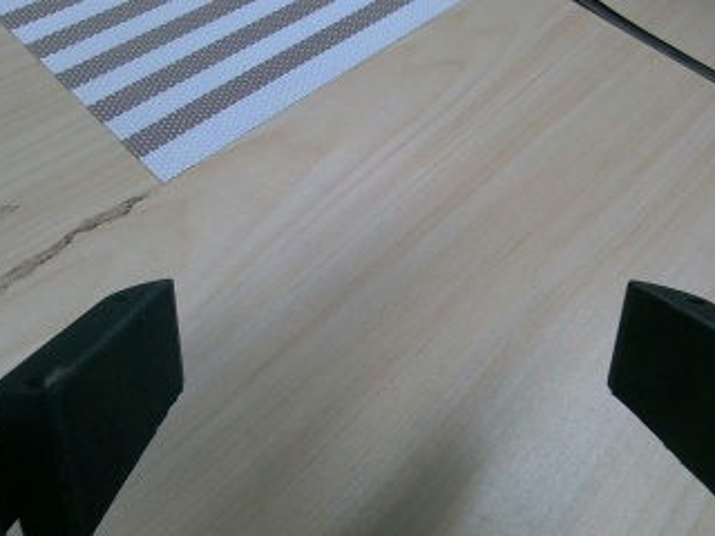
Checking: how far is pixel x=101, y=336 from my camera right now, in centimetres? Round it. 7
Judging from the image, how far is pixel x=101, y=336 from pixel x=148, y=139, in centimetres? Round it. 13
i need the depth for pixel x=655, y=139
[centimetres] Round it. 20
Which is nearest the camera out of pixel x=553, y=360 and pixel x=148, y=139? pixel x=553, y=360
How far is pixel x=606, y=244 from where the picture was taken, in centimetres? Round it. 17
